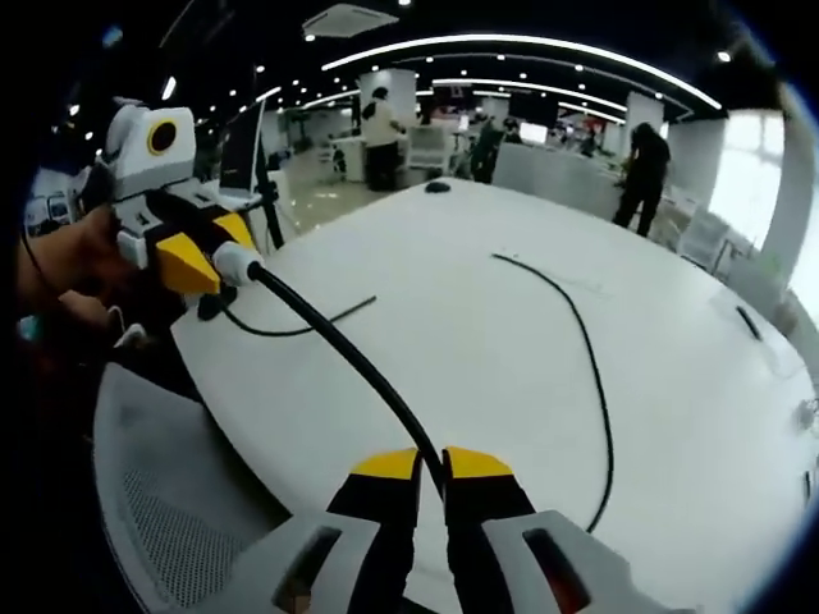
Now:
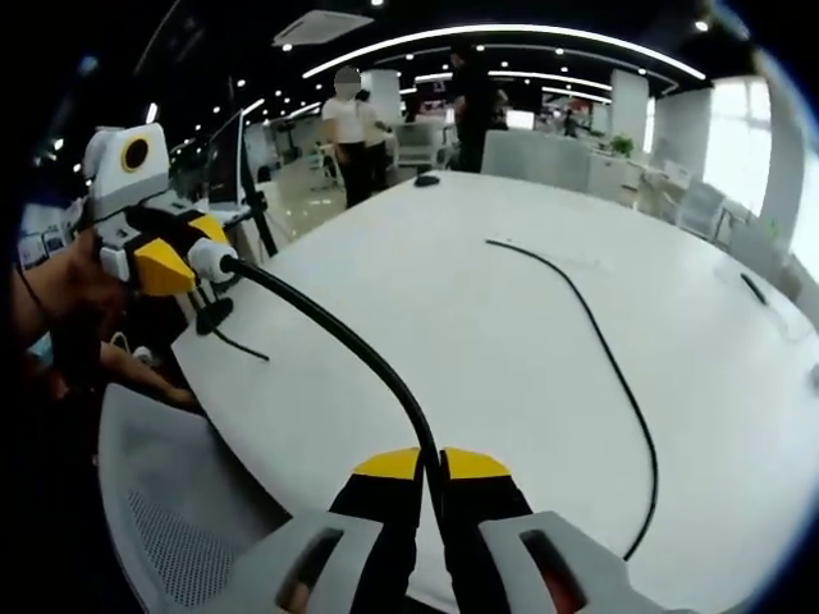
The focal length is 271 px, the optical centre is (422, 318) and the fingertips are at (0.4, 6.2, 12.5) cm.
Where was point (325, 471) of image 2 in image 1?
[325, 470]
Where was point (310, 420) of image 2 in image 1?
[311, 418]
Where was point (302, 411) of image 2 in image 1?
[304, 408]
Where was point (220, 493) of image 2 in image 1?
[218, 485]
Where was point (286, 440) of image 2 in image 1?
[286, 437]
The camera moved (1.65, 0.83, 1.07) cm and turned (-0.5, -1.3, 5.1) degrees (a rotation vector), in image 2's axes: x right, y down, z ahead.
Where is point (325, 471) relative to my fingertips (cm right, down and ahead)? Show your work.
In image 1: (325, 470)
Lens distortion: too large to triangulate
Estimated depth ~ 23.1 cm
Right of the camera ~ -9.8 cm
Down from the camera ~ 15.5 cm
Offset = (right, down, depth) - fingertips = (-9.8, 15.5, 23.1) - (0.4, 6.2, 12.5) = (-10.2, 9.3, 10.6) cm
Would the fingertips close on that exact spot? no
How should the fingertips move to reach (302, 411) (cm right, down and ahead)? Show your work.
In image 1: (304, 408)
Lens distortion: too large to triangulate
Estimated depth ~ 28.6 cm
Right of the camera ~ -14.2 cm
Down from the camera ~ 11.0 cm
Offset = (right, down, depth) - fingertips = (-14.2, 11.0, 28.6) - (0.4, 6.2, 12.5) = (-14.6, 4.8, 16.1) cm
Would the fingertips close on that exact spot? no
